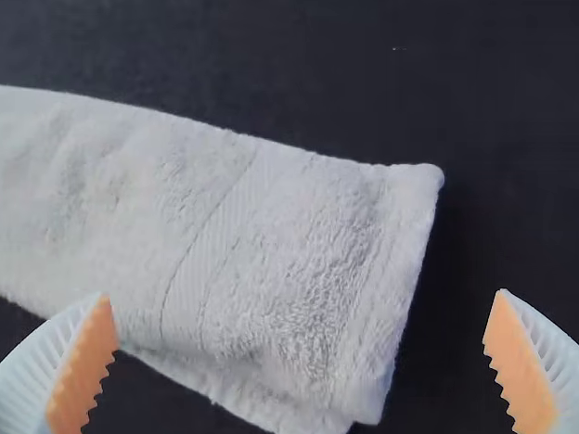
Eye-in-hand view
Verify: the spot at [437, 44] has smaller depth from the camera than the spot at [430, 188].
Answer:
Nope
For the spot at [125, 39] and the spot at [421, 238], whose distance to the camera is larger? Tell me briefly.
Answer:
My answer is the spot at [125, 39].
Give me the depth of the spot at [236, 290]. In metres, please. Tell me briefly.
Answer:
0.186 metres.
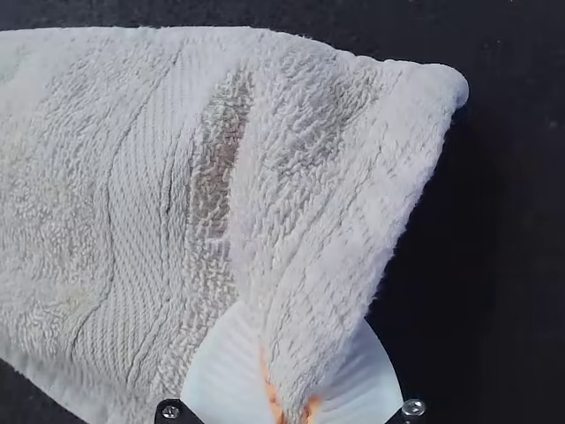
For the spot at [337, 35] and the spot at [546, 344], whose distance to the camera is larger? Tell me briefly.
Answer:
My answer is the spot at [337, 35].
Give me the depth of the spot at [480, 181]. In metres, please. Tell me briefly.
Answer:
0.114 metres.
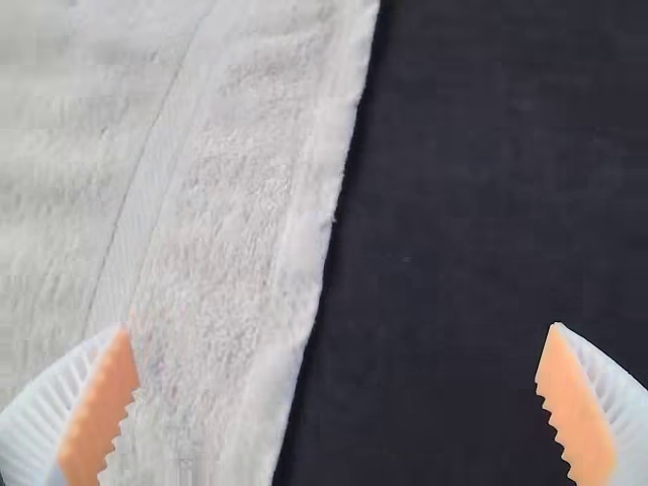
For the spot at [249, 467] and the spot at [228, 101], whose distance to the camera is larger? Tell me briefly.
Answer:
My answer is the spot at [228, 101].
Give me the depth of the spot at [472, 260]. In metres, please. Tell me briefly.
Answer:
0.204 metres.
